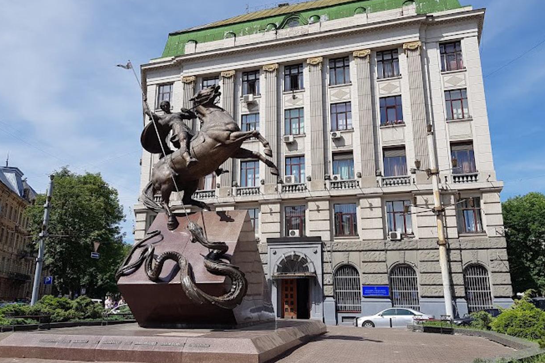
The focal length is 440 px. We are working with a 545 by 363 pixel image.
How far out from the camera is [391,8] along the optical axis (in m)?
30.3

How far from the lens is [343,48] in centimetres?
2994

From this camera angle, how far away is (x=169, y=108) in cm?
1133

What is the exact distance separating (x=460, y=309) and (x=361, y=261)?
5.77m

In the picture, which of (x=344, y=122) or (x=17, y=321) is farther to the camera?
(x=344, y=122)

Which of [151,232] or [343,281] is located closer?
[151,232]

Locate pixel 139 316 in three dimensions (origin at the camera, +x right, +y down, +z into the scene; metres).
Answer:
(-2.79, 2.83, 9.27)

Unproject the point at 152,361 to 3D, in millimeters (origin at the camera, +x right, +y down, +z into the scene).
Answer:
(-1843, 2757, 6809)

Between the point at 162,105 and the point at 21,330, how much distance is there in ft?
29.9

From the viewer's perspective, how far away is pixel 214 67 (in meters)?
32.6

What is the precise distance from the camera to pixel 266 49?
31.5m

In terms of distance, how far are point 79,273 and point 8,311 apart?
20.5 meters

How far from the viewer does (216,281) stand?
832cm

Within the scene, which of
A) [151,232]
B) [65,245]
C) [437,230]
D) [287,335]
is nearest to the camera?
[287,335]

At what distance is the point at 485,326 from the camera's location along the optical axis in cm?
1558

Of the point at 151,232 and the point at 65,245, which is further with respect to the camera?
the point at 65,245

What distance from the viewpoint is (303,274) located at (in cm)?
2656

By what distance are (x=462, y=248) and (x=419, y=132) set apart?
7.29 m

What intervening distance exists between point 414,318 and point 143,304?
15994 millimetres

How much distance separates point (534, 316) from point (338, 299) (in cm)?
1518

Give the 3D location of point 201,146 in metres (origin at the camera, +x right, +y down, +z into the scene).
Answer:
(-1.58, -0.78, 9.85)

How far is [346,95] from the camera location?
29606 mm

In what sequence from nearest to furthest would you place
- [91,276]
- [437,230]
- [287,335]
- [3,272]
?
[287,335] → [437,230] → [91,276] → [3,272]
